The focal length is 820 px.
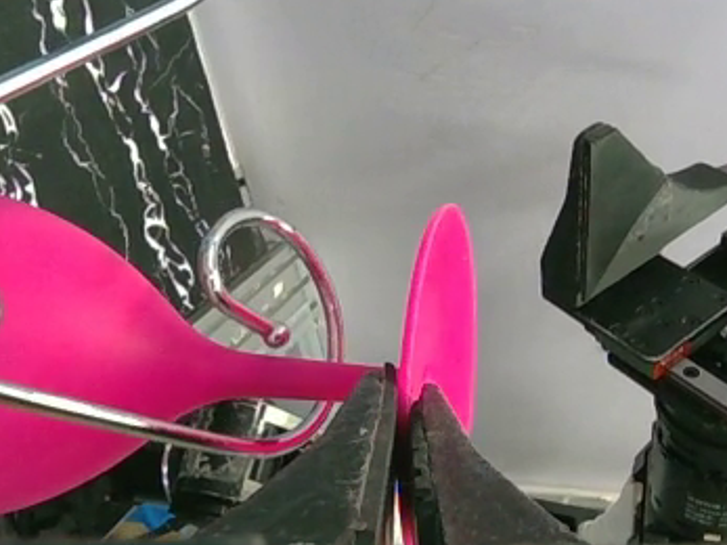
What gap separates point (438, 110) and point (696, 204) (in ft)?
1.245

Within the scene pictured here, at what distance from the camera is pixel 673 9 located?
22.31 inches

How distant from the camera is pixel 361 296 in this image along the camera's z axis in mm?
811

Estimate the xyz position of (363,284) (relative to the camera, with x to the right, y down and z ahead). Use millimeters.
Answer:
(1, 11, 802)

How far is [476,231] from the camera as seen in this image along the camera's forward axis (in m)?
0.720

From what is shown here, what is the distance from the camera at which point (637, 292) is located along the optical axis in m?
0.314

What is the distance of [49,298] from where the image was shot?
172 millimetres

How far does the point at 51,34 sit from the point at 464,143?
323 mm

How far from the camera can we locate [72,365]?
17.0cm

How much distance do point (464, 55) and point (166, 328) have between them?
0.521m

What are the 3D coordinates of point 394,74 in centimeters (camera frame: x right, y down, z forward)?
(2.7, -16.5, 68.4)

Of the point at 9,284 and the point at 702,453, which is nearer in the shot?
the point at 9,284

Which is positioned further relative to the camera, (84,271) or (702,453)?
(702,453)

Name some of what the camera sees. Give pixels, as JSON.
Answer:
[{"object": "rack", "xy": [72, 61]}]

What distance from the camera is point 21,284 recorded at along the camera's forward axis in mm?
171

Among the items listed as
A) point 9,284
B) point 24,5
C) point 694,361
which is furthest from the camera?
point 24,5

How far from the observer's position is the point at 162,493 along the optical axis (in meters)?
0.557

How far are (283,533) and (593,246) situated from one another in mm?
240
